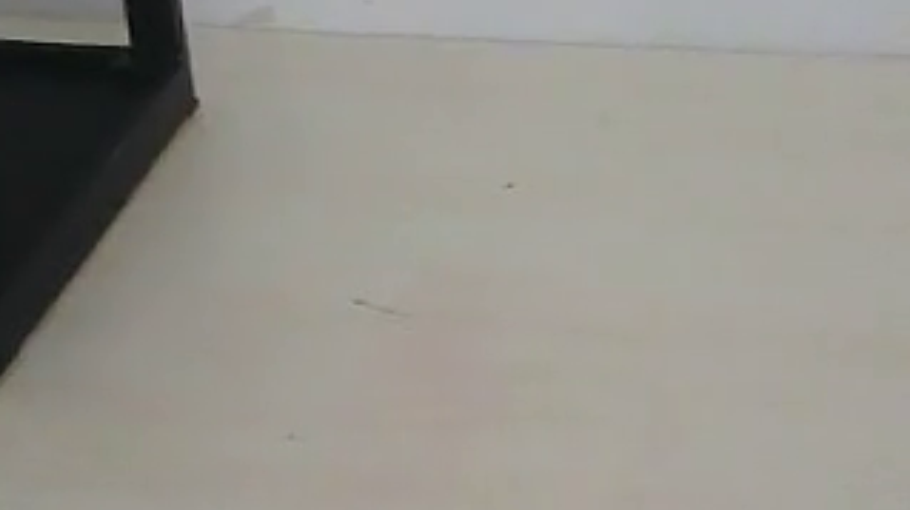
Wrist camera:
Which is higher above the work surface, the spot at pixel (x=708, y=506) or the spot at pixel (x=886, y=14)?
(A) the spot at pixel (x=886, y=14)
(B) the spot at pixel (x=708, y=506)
A
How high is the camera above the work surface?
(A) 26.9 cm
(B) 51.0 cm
A
